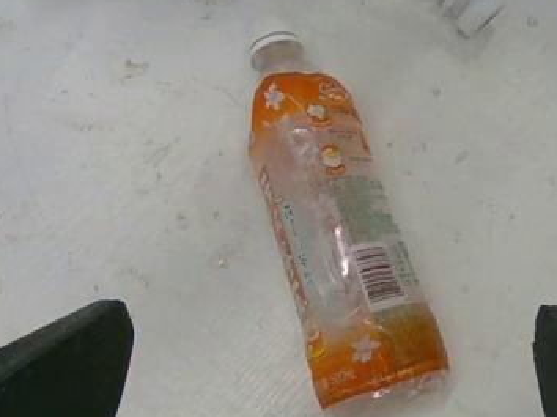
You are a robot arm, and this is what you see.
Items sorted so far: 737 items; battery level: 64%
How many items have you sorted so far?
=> I have sorted 737 items so far.
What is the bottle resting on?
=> The bottle is lying on a white, scuffed surface.
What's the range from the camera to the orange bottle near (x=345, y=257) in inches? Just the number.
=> 12.8
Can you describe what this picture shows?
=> A clear plastic bottle with an orange label and a white cap lies on a scuffed white surface, with dark gripper fingers at the lower left and right edges.
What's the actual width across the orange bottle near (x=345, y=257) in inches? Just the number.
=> 2.4
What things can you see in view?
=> I can see a plastic bottle, a pale surface, dark gripper fingers and part of a whitish object at the top edge.
